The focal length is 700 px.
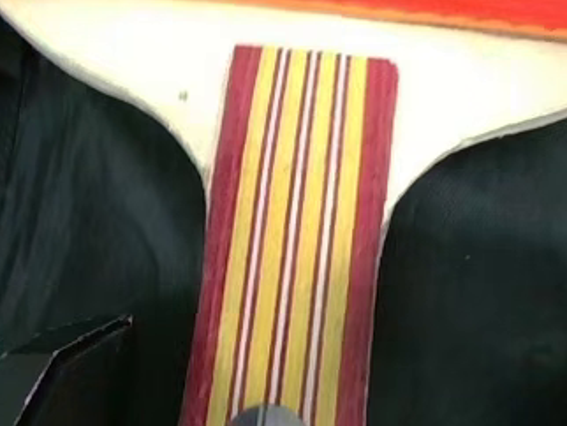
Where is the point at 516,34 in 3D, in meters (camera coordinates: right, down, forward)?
(0.036, -0.027, 0.108)

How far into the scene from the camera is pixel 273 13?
0.109m

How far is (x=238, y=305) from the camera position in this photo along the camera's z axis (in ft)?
0.292

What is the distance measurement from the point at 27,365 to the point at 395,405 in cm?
5.5

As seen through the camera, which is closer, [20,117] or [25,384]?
[25,384]

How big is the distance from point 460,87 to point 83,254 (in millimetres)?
64

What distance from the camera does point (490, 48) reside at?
108 mm

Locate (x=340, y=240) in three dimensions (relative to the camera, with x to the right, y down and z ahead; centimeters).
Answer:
(0.8, 0.4, 9.4)

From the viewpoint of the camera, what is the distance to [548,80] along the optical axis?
0.108 metres

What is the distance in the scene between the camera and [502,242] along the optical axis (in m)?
0.113

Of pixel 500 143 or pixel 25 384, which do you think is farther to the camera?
pixel 500 143

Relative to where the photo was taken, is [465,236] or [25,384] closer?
[25,384]

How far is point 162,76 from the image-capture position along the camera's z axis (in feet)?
0.343

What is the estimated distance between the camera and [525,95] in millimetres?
106

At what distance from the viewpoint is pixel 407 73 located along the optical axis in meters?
0.106

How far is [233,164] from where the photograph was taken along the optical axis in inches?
3.86

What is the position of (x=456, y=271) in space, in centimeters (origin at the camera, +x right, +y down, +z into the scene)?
(2.8, 0.9, 11.1)

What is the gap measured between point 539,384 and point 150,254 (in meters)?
0.062

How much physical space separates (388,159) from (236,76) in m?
0.025
